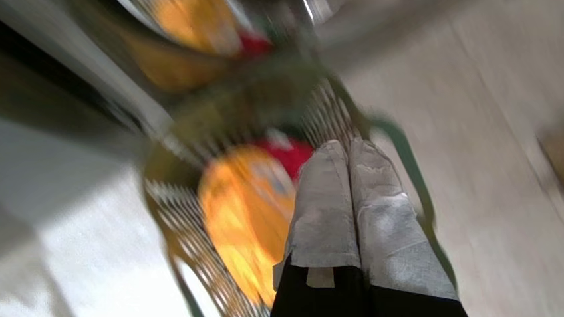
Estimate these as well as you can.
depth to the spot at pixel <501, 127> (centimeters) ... 84.0
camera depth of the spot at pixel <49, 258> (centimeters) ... 78.9
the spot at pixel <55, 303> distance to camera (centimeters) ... 77.8
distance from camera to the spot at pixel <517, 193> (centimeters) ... 82.2
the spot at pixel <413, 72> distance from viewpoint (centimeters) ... 85.2
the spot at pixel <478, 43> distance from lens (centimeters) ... 86.3
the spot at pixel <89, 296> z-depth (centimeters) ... 78.0
